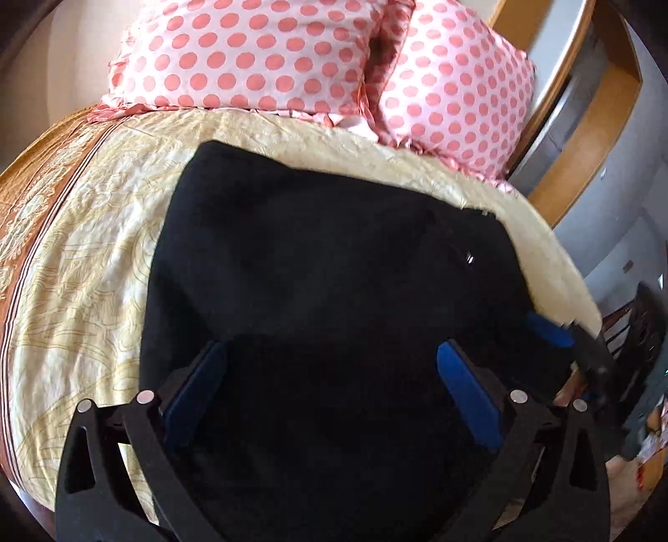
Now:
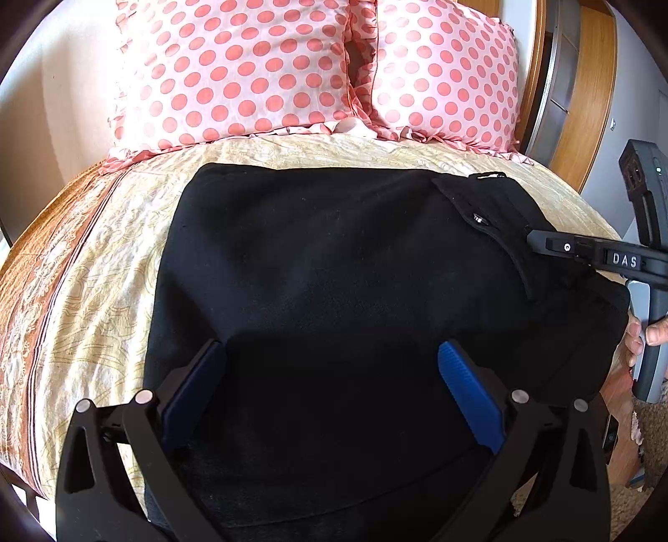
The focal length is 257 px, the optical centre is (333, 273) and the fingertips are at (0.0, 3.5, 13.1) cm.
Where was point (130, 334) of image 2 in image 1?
[115, 323]
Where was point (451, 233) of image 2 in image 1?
[442, 269]
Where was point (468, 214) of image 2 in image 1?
[459, 254]
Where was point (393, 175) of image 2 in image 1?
[395, 195]
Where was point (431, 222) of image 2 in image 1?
[426, 256]
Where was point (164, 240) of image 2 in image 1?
[155, 219]
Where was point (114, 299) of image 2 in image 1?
[97, 280]
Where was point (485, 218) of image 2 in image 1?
[472, 259]
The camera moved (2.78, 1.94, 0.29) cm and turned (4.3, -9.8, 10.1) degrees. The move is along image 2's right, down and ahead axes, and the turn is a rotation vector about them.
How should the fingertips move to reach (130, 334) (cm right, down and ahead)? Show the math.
In image 1: (115, 323)
Lens distortion: noticeable, but triangulation still works here
Without the rotation = (115, 323) rotated by (-4.3, 9.8, -10.1) degrees = (190, 367)
Disparity in x = 190 - 130 = 60 px
Pixels from centre = 190 - 333 = -143 px
Depth = (focal length * move right - pixels from centre * move ahead) / disparity = (257 * 2.78 - (-143) * 0.29) / 60 = (714.46 - (-41.47)) / 60 = 755.93 / 60 = 12.6 cm
Right of the camera: about -13.3 cm
Down from the camera: about 4.0 cm
Offset = (right, down, depth) - fingertips = (-13.3, 4.0, 12.6) - (0.0, 3.5, 13.1) = (-13.3, 0.5, -0.5) cm
Would closing now pinch that exact spot? no
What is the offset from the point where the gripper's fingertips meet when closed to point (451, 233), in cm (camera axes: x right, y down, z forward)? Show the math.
In image 1: (442, 269)
Lens distortion: small
Without the rotation = (442, 269) rotated by (-4.3, 9.8, -10.1) degrees = (497, 264)
Disparity in x = 497 - 451 = 46 px
Pixels from centre = 497 - 333 = 164 px
Depth = (focal length * move right - pixels from centre * move ahead) / disparity = (257 * 2.78 - 164 * 0.29) / 46 = (714.46 - 47.56) / 46 = 666.9 / 46 = 14.5 cm
Right of the camera: about 7.3 cm
Down from the camera: about -2.4 cm
Offset = (right, down, depth) - fingertips = (7.3, -2.4, 14.5) - (0.0, 3.5, 13.1) = (7.3, -5.9, 1.4) cm
Would closing now pinch that exact spot? no
